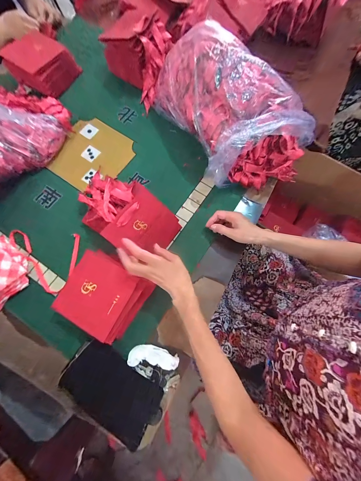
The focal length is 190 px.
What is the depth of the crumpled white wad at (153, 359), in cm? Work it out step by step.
Endpoints: (128, 354), (179, 359)
Real span ≈ 11.2 cm
Span in pixels = sqrt((179 - 128)^2 + (359 - 354)^2) = 51 px
Distance = focal length * real span / span in pixels = 190 * 11.2 / 51 = 41.7 cm
